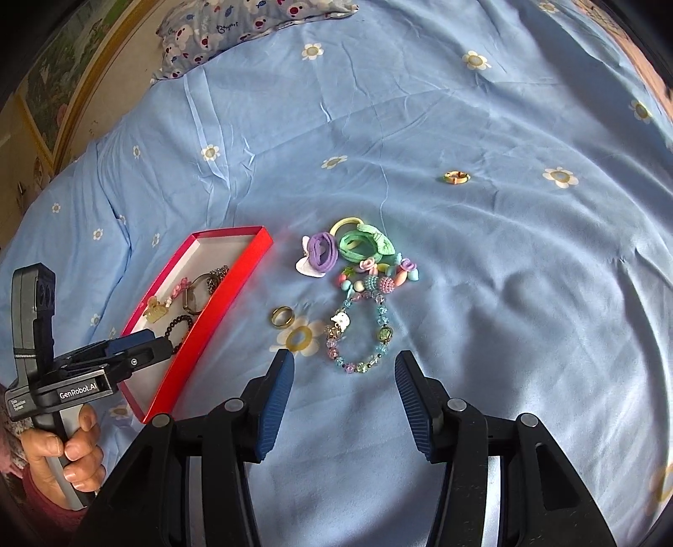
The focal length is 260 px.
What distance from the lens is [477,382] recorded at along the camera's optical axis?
12.8 cm

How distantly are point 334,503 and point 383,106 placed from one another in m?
0.52

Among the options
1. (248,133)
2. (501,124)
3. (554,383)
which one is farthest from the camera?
(248,133)

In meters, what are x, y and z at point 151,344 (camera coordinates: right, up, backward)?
(-0.148, -0.044, -0.158)

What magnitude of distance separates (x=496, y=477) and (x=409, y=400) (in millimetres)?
74

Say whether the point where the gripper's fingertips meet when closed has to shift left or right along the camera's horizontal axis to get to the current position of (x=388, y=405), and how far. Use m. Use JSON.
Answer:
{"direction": "right", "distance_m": 0.027}

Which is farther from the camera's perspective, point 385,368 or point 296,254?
point 296,254

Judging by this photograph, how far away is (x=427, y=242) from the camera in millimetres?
204

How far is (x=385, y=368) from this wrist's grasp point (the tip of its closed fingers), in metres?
0.05

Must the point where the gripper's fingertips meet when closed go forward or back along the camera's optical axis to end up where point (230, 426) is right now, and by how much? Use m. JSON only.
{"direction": "back", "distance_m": 0.064}

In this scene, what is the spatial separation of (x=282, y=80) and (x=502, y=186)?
1.598 ft

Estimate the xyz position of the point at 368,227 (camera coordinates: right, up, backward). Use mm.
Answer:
(24, 55, -228)

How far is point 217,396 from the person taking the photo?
7.71 inches

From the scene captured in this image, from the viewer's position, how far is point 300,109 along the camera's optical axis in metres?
0.43

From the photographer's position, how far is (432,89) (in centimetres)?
32.9

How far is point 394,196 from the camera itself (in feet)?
0.87

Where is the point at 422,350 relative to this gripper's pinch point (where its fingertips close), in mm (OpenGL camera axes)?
(51, -4, -30)

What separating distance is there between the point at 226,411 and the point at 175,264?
429 millimetres

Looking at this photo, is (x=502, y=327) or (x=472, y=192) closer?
(x=502, y=327)

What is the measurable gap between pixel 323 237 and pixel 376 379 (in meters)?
0.15

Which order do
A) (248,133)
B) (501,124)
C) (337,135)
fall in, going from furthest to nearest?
(248,133)
(337,135)
(501,124)

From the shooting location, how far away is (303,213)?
0.31 m

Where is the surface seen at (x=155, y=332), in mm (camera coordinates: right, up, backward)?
(-289, -68, -320)

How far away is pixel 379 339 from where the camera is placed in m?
0.18

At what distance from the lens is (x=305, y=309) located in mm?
231

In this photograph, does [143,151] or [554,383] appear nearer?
[554,383]

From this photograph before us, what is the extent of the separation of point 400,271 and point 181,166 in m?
0.63
